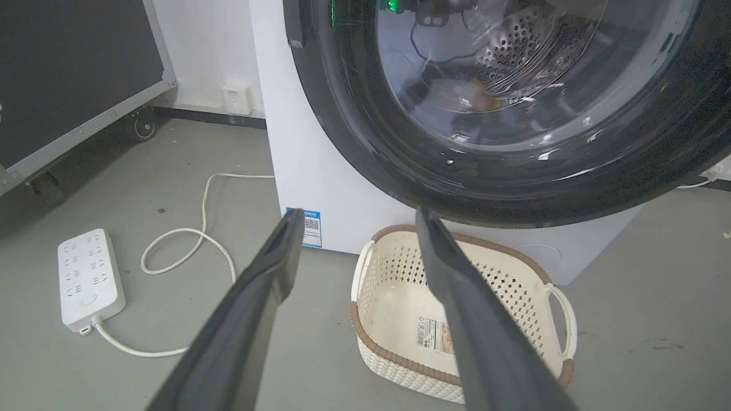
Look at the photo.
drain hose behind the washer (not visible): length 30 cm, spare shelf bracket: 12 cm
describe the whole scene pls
A white front-loader with a big dark round door stands on a grey floor, with a cream basket in front of it. A white power strip and its cable lie on the floor to the left, near a dark panel with a metal frame on casters. Two dark gripper fingers reach in from the bottom.
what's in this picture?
A gripper's two dark fingers in front of a white front-loading washing machine, with a basket and a power strip on a grey floor.
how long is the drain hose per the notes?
30 cm
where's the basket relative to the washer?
It's on the floor in front of the washer, below the round door.
I'm checking: the washing machine door at (514,191) further than 20 centimeters from the camera?
yep
